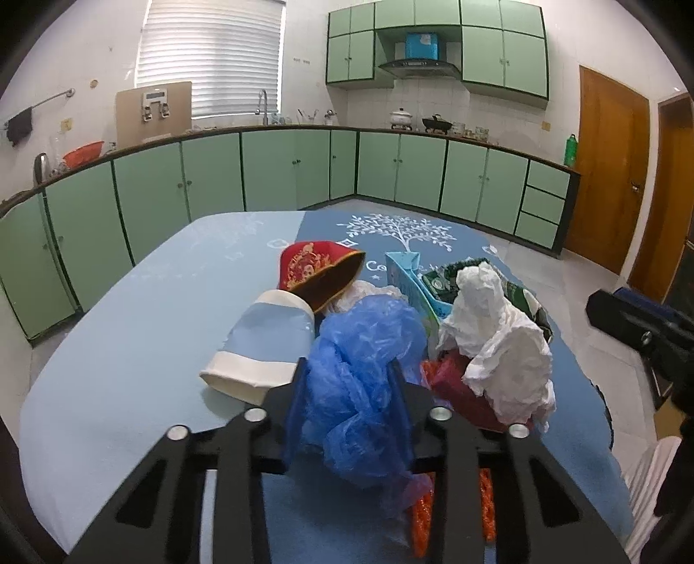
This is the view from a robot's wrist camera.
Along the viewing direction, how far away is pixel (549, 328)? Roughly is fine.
Around 0.13 meters
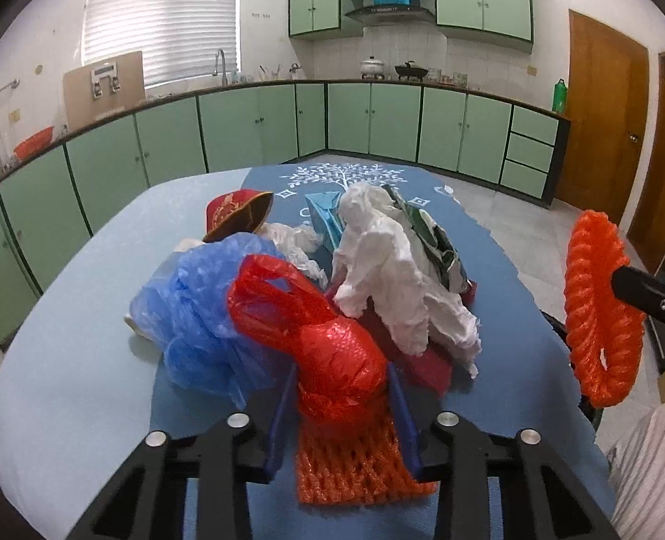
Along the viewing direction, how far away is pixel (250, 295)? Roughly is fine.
Around 0.12 meters
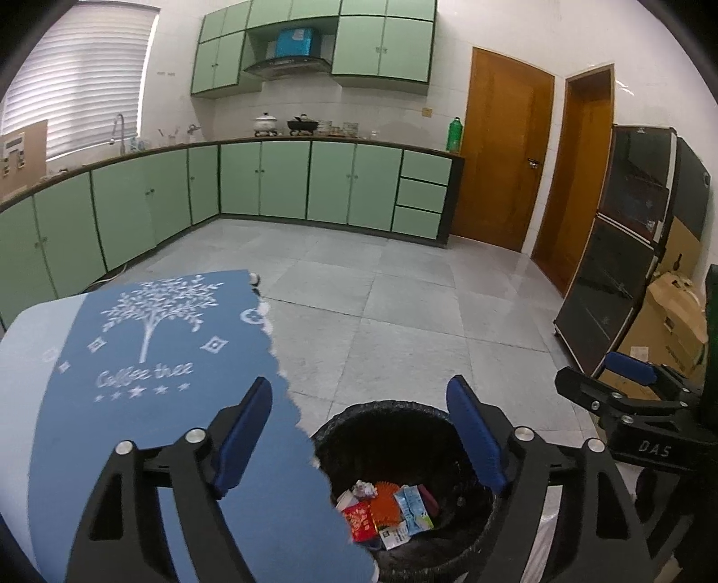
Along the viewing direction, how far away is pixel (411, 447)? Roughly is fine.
Around 0.51 meters
